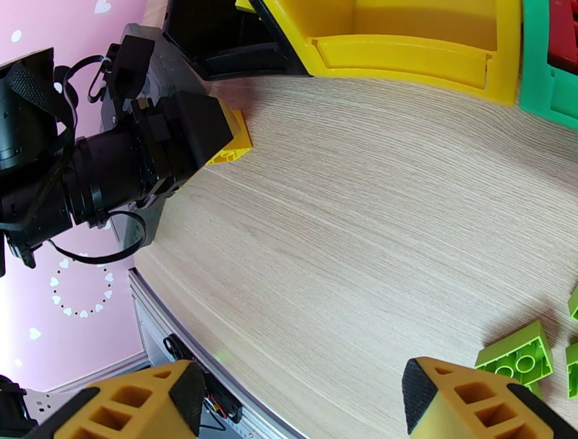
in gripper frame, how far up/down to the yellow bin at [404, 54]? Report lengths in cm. up by 10.3
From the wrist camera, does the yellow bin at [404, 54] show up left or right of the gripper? right
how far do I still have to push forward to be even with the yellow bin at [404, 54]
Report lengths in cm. 8.5
